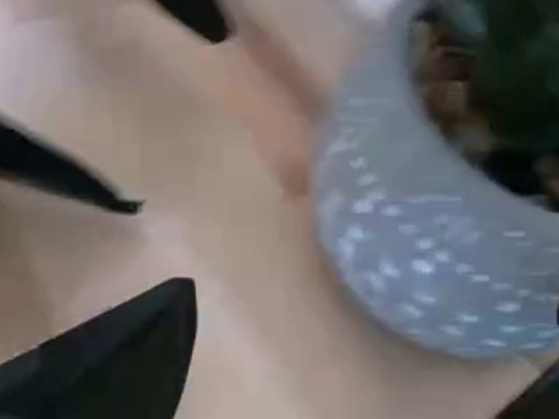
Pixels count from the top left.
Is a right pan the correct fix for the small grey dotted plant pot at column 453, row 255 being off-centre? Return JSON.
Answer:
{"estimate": "yes"}
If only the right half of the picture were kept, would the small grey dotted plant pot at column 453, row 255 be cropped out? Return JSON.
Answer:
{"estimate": "no"}
